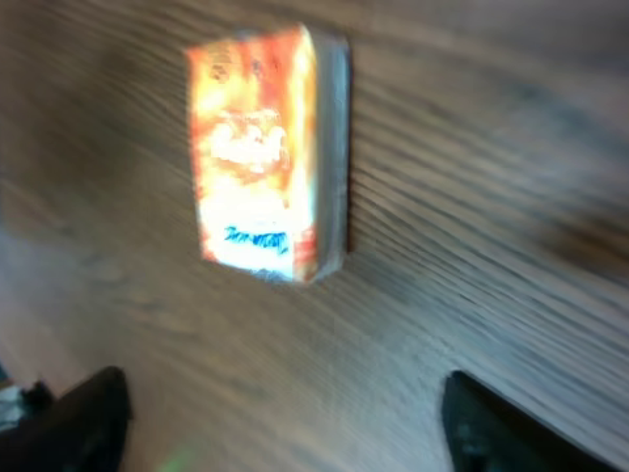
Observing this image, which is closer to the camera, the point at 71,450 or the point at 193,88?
the point at 71,450

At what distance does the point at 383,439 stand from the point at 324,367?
1.36 inches

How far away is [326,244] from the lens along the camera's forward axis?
13.9cm

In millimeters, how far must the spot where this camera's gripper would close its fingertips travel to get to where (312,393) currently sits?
93

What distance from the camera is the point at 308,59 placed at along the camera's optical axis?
0.383ft

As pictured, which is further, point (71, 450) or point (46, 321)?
point (46, 321)

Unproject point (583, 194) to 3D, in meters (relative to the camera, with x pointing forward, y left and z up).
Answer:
(0.110, -0.067, 0.010)

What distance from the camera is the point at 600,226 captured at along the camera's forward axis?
11.0 cm

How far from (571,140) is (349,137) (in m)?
0.063

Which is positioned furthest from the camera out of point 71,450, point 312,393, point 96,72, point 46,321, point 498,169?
point 46,321

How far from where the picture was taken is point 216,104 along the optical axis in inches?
5.28

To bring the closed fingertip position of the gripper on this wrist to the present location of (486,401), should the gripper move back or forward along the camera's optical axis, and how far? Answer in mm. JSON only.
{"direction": "back", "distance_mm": 17}

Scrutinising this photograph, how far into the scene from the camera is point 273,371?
19.2cm

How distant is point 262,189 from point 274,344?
0.083 meters

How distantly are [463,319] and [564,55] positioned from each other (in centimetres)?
7.7

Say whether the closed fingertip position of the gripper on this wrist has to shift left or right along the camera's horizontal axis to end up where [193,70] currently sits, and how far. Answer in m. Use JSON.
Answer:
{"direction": "left", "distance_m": 0.034}

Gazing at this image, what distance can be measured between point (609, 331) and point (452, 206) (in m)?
0.051

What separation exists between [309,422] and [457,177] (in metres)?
0.124

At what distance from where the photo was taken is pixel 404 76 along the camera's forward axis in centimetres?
12.7

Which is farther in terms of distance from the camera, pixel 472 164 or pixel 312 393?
pixel 312 393

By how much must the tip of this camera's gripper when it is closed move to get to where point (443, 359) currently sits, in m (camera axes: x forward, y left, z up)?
(0.048, -0.048, -0.006)

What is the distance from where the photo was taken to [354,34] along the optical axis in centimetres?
13.3

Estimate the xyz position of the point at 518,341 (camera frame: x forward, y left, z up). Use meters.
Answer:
(0.128, -0.059, -0.031)

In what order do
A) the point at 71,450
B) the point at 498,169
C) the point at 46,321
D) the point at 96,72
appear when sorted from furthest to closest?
1. the point at 46,321
2. the point at 96,72
3. the point at 498,169
4. the point at 71,450

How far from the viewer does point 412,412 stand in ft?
0.508

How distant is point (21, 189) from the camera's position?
1.003 ft

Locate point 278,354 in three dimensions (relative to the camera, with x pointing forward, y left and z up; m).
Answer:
(0.187, 0.016, -0.052)
